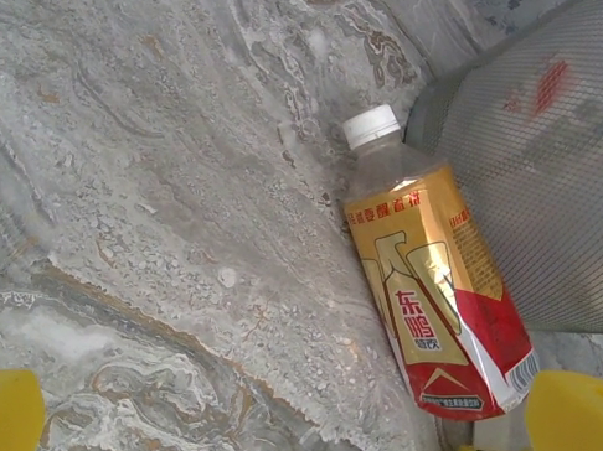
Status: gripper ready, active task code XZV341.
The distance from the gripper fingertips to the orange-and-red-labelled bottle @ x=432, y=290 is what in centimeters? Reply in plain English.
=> 18.6 centimetres, roughly.
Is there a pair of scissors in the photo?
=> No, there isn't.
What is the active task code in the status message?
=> XZV341
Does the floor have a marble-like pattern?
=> Yes, the floor has a swirling grey marble-like pattern.
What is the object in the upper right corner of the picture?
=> A grey mesh basket or bin
